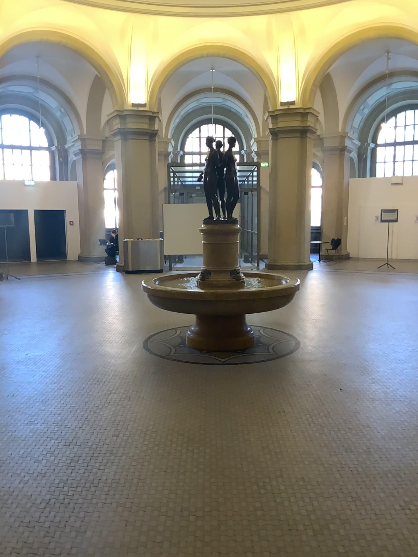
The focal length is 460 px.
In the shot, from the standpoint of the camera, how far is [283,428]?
341cm

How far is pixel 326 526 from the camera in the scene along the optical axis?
233 centimetres

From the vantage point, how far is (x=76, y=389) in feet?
13.8

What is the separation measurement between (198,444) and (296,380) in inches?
59.7

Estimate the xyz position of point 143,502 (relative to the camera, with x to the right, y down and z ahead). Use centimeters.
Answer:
(-35, 126, 253)

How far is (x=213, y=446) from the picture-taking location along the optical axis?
3.15 meters

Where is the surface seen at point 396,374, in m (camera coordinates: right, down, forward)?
(1.82, 0.99, 4.47)

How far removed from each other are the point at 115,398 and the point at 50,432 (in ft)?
2.40

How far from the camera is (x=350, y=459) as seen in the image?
9.73 ft

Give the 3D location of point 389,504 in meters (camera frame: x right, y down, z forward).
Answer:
(0.98, 1.26, 2.50)

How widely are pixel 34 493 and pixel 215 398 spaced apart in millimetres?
1746

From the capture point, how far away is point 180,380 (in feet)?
14.5

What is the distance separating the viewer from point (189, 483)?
2.71 meters

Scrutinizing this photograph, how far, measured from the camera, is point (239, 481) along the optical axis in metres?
2.73

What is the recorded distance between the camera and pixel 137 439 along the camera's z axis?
3.25 meters
